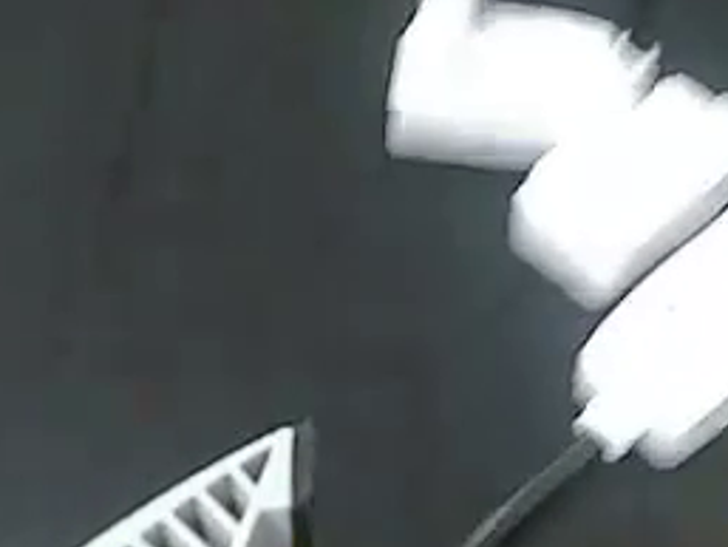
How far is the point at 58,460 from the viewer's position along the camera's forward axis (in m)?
0.26

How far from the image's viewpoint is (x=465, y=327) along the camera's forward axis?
27.5 cm

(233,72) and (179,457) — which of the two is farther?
(233,72)

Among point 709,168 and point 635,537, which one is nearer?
point 635,537

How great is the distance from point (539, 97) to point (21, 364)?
128mm

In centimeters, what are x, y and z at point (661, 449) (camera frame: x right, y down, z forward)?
(5.9, 3.5, 25.6)

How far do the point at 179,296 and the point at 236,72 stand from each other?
67 millimetres

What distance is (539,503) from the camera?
252 mm

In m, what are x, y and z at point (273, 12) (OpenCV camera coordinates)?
(-0.023, -0.067, 0.331)

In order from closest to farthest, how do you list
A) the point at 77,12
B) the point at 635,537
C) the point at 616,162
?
the point at 635,537
the point at 616,162
the point at 77,12

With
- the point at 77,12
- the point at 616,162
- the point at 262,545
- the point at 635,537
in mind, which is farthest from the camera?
the point at 77,12

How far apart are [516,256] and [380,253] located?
0.099 ft

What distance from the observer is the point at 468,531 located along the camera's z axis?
0.25m

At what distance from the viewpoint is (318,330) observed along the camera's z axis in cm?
27.6

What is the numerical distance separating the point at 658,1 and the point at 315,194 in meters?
0.11

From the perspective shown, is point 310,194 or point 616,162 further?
point 310,194

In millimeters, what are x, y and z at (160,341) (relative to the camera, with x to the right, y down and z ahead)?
(-43, 14, 275)

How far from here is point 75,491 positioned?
0.26 meters

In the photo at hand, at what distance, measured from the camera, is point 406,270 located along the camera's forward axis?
28.4cm

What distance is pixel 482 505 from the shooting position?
0.25 m

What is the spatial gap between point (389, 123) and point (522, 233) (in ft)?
0.15

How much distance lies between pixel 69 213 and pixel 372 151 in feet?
0.23

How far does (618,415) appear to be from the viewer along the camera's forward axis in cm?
25.4
